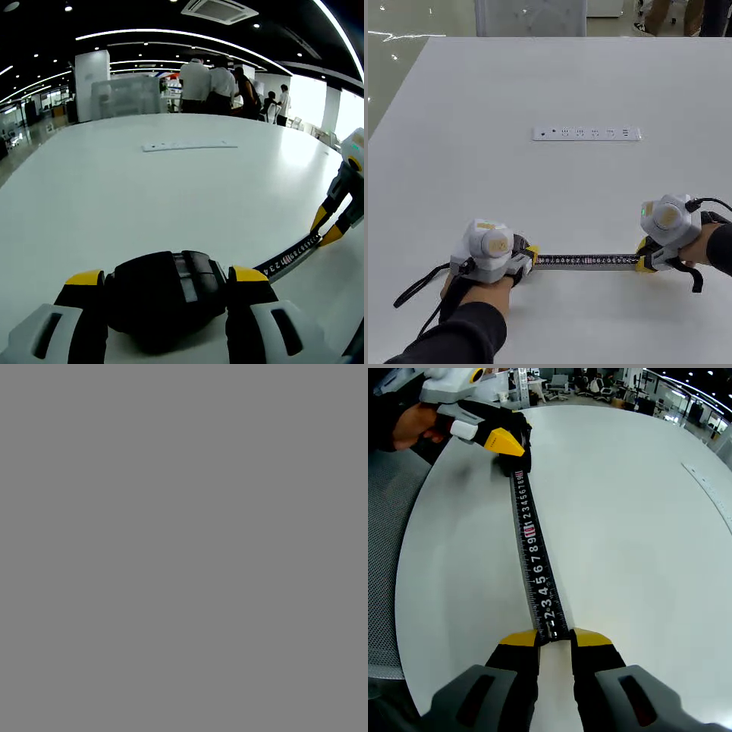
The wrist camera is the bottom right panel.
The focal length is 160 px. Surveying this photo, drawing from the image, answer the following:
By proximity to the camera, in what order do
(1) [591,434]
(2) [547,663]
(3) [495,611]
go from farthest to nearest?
(1) [591,434]
(3) [495,611]
(2) [547,663]

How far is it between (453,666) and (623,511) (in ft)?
0.837

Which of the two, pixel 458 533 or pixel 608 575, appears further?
pixel 458 533

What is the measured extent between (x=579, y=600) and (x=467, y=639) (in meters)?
0.113

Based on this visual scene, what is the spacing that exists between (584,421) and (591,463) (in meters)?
0.234

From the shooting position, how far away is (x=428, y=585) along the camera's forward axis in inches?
5.71

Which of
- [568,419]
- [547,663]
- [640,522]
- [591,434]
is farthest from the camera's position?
[568,419]

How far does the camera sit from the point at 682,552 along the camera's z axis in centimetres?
14.9

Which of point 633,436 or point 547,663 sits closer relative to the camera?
point 547,663

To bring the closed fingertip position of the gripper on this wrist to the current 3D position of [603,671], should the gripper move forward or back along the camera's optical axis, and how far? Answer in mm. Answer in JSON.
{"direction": "back", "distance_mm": 69}

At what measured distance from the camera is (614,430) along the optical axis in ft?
0.972

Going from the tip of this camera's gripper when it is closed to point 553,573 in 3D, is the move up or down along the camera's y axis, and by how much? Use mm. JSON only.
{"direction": "up", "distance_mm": 44}

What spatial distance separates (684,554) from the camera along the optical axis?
0.147 m

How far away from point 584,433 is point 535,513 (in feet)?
0.872

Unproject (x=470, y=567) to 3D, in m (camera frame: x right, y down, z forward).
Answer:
(-0.083, 0.018, 0.153)

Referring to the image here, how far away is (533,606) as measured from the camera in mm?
122

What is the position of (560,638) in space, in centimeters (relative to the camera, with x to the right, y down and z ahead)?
(0.8, 6.6, 10.8)

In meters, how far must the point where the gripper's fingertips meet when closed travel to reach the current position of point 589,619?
0.030

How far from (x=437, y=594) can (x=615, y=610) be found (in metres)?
0.182

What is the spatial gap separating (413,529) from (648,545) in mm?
329

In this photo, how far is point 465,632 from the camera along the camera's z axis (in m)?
0.123

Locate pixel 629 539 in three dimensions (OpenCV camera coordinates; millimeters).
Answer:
(86, -12, 159)

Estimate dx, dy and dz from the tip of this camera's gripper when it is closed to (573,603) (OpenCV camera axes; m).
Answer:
(0.015, -0.019, 0.010)

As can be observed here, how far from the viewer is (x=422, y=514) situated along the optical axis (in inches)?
7.78

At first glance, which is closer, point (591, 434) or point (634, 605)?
point (634, 605)

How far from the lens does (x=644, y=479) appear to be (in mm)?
206

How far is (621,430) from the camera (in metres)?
0.300
